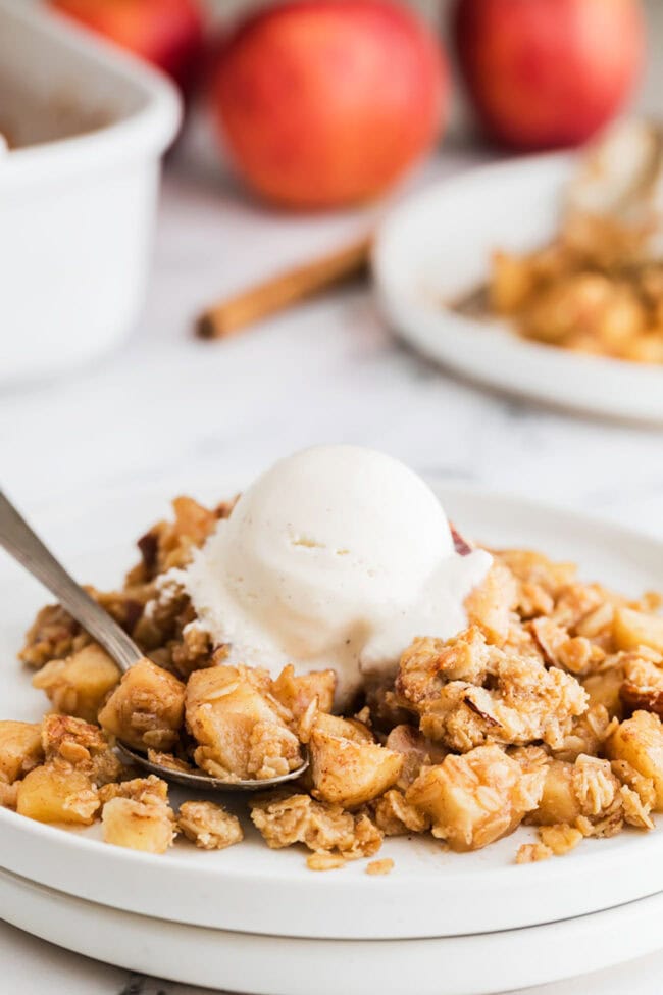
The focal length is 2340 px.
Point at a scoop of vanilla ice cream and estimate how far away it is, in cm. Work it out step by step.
Position in the image: (332, 565)
Edges: (185, 587), (481, 550)
Size in the image = √((481 - 185)² + (587 - 550)²) = 298 px
True size ≈ 5.8 cm
Depth = focal length × true size / size in the image = 2340 × 5.8 / 298 = 45.5 cm
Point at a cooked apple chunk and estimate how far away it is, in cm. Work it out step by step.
Position in the image: (476, 796)
Edges: (414, 807), (543, 784)
Size in the image = √((543 - 414)² + (807 - 784)²) = 131 px
True size ≈ 2.3 cm
Depth = focal length × true size / size in the image = 2340 × 2.3 / 131 = 41.1 cm
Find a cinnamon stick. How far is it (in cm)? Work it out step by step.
Position in the image: (282, 291)
Edges: (196, 332), (369, 250)
Size in the image = √((369 - 196)² + (332 - 250)²) = 191 px
True size ≈ 6.2 cm
Depth = focal length × true size / size in the image = 2340 × 6.2 / 191 = 76.0 cm
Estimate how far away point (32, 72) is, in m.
0.744
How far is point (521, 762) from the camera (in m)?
0.429
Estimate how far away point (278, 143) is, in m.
0.827
